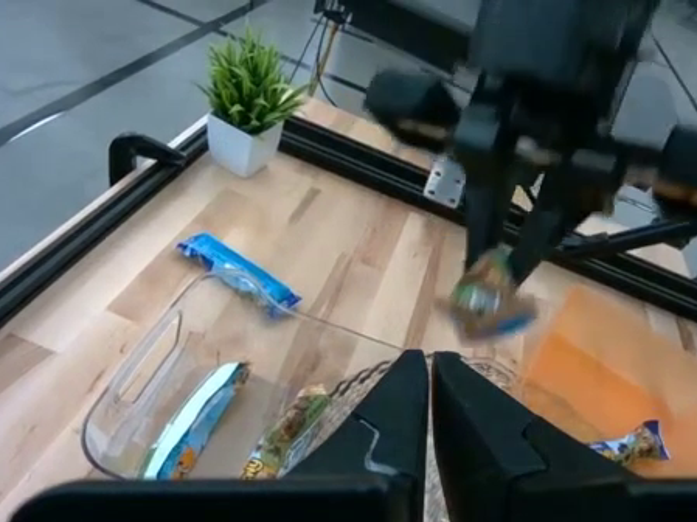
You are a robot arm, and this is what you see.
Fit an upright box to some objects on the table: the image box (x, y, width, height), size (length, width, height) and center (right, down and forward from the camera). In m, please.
blue snack package: [177, 233, 124, 85]; [0.129, 0.028, 0.018]; [-0.110, 0.014, 0.509] m

